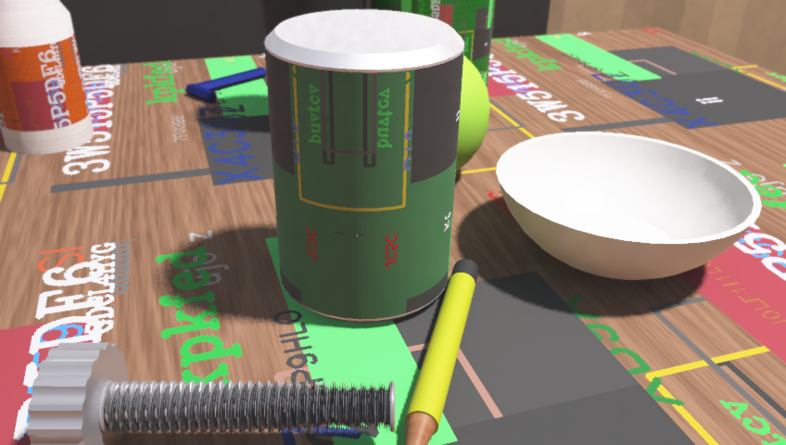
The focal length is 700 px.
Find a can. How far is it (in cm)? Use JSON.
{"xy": [364, 158], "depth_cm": 24.6}
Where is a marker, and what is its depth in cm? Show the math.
Pixel: (440, 356)
Endpoints: (428, 349), (456, 357)
Size in pixels = √((456 - 428)² + (357 - 349)²) = 29 px
True size ≈ 1.1 cm
Depth = focal length × true size / size in pixels = 700 × 1.1 / 29 = 26.6 cm
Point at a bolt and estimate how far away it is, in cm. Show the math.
Pixel: (107, 406)
Endpoints: (32, 393), (394, 393)
Size in pixels = 394 - 32 = 362 px
True size ≈ 10.3 cm
Depth = focal length × true size / size in pixels = 700 × 10.3 / 362 = 19.9 cm
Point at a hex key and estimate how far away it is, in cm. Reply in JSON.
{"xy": [221, 83], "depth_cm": 53.2}
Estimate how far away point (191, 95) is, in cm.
52.0
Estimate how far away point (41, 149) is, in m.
0.423
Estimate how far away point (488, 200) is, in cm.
38.2
